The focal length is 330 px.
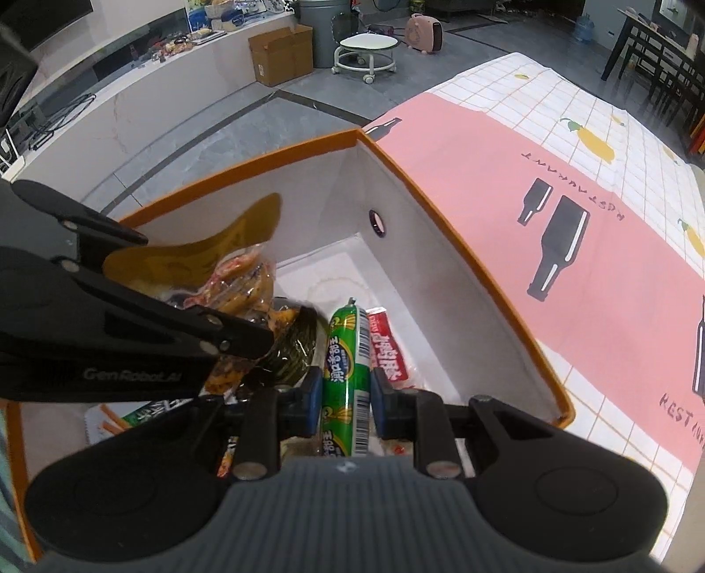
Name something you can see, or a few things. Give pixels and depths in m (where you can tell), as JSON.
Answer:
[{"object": "red packet", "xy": [388, 348]}, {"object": "box", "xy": [418, 253], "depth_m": 0.209}, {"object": "green sausage stick", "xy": [346, 352], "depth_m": 0.145}, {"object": "stool", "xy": [363, 52], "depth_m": 1.193}]

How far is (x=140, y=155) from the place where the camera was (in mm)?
1110

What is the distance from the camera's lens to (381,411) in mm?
101

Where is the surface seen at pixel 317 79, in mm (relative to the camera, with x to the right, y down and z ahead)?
(-157, -956, 1321)

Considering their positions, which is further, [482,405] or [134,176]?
[134,176]

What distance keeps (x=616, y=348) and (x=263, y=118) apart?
1304 millimetres

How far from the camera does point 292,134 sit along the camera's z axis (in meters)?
1.079

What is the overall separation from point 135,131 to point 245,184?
131.3cm

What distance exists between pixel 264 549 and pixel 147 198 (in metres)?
1.195

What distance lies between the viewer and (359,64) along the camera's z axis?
1333 millimetres

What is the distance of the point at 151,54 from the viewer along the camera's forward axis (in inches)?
41.08

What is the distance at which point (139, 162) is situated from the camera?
1.082 meters

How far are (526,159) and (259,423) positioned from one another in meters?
0.445

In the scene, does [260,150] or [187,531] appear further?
[260,150]

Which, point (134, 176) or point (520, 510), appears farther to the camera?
point (134, 176)

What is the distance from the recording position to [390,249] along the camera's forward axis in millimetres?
252

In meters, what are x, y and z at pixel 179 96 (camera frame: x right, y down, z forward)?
(-0.732, -0.820, 1.113)

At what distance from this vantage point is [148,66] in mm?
983
